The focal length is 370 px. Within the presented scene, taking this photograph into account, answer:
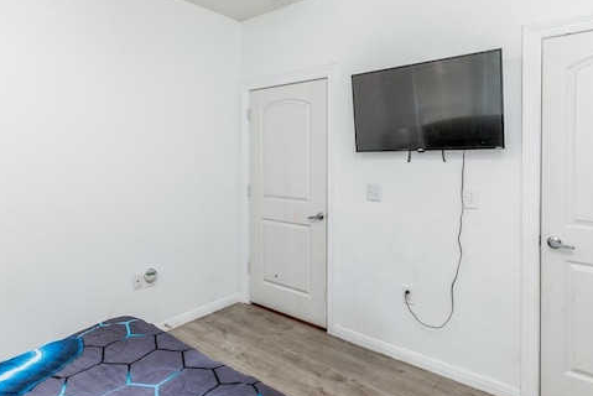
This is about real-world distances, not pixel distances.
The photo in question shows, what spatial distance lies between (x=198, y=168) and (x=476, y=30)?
2291 millimetres

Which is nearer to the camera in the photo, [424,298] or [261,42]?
[424,298]

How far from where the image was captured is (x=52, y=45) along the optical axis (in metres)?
2.32

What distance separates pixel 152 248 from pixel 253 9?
2.12 m

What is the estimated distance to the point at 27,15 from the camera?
2.21m

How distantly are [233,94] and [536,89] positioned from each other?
240cm

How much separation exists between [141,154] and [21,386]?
1667 mm

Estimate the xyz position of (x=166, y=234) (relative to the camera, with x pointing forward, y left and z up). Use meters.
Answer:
(2.99, 1.02, -0.28)

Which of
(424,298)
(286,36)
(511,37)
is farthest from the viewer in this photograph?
(286,36)

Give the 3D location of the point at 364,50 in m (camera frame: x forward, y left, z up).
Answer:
(2.54, -0.49, 1.05)

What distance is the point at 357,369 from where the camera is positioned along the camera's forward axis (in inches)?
96.1

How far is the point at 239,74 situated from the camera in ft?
11.2

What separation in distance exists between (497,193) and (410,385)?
1.26m

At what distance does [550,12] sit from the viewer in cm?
182

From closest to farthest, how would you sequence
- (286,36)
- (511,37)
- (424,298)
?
(511,37)
(424,298)
(286,36)

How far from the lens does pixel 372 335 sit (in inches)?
106

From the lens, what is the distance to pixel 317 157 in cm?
293

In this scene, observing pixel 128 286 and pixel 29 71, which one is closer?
pixel 29 71

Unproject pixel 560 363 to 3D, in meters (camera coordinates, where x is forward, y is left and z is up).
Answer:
(1.93, -1.40, -0.87)

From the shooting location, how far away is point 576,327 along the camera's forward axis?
74.0 inches

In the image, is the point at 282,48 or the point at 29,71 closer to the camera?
the point at 29,71

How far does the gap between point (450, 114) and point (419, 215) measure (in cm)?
68

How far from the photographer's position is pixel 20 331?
2.32 m
